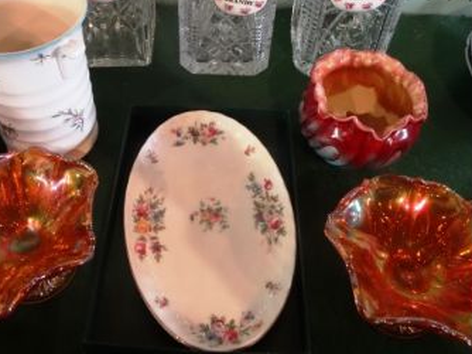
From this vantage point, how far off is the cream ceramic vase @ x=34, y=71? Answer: 629 mm
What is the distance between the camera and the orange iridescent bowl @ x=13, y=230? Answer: 682 mm
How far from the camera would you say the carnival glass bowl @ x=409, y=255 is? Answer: 662 mm
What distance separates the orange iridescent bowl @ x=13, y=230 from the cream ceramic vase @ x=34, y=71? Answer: 146 mm
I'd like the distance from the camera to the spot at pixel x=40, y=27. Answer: 701 mm
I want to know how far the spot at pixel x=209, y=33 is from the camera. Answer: 802 mm
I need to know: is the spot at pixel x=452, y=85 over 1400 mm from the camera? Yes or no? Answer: no
